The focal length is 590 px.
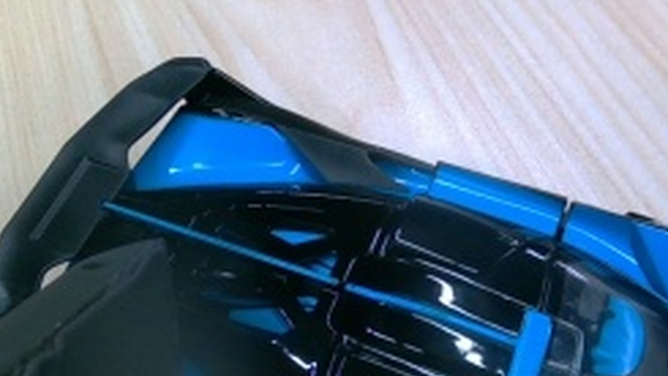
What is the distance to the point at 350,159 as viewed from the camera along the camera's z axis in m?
0.102

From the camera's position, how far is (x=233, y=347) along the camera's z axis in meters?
0.085

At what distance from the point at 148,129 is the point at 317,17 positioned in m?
0.074

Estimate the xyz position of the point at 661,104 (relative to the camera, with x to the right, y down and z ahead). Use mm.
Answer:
(79, -20, 136)

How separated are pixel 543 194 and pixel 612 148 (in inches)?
1.76

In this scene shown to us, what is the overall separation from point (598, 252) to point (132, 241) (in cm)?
7.5

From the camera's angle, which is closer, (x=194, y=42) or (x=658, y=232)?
(x=658, y=232)

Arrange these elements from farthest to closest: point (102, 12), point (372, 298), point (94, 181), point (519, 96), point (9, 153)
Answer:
point (102, 12) > point (9, 153) > point (519, 96) > point (94, 181) > point (372, 298)

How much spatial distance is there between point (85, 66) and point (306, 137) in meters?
0.100

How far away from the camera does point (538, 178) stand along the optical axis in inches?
5.20

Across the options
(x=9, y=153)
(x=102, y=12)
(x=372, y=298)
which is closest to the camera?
(x=372, y=298)

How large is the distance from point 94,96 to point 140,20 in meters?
0.029

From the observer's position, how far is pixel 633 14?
153mm

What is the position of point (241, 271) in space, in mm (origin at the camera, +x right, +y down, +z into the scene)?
(-13, 12, 90)

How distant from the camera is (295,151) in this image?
109mm

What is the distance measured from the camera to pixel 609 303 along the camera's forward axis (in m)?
0.084

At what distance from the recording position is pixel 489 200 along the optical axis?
0.099 m

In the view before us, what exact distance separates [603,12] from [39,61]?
0.521ft

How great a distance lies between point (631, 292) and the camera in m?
0.085

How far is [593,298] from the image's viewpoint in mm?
84

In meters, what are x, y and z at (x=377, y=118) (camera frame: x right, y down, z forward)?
(0.011, -0.017, 0.150)

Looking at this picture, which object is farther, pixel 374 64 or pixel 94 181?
pixel 374 64

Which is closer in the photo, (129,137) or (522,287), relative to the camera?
(522,287)
